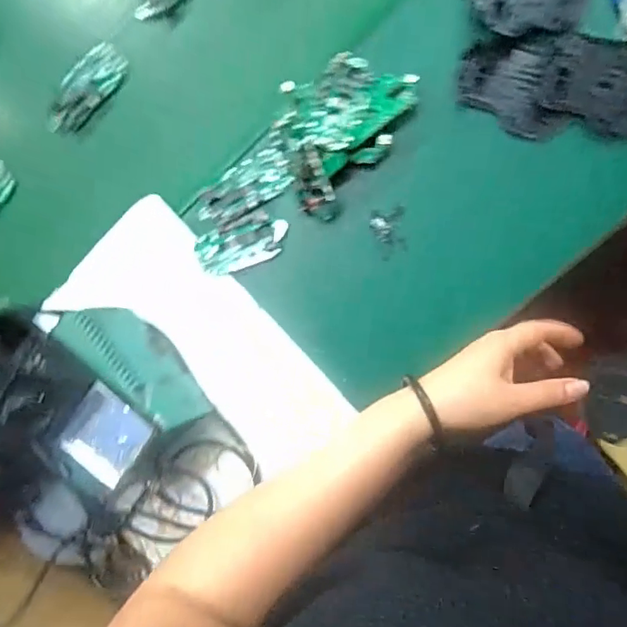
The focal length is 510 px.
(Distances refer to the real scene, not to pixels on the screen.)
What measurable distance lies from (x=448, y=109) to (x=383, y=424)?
0.33m

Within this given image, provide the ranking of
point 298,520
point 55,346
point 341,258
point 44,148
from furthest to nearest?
point 44,148
point 341,258
point 55,346
point 298,520

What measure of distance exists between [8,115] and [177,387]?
34.8 centimetres

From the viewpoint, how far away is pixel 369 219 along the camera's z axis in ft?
1.70

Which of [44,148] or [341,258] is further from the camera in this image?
[44,148]

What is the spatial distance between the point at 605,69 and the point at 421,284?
0.26 m

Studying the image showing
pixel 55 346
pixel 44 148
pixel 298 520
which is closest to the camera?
pixel 298 520

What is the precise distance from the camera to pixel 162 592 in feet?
1.00

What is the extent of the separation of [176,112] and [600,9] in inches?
16.89

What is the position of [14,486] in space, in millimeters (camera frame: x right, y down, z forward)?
(-324, 191, 578)

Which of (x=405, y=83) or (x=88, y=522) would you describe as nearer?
(x=405, y=83)

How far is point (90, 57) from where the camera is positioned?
0.58 m

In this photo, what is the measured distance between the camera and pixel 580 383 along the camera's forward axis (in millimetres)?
337

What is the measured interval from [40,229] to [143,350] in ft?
0.70

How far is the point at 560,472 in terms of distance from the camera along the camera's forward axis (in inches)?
14.58

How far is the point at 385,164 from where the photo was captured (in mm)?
519

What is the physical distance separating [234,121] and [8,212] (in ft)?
0.87

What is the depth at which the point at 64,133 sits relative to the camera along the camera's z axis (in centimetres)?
59.2

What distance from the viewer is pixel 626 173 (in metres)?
0.47

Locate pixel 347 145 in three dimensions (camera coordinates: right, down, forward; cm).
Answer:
(3.4, -15.6, 49.7)

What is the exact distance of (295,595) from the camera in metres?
0.30

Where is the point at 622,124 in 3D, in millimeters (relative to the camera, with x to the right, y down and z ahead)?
(288, -175, 467)

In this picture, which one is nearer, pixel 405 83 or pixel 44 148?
pixel 405 83
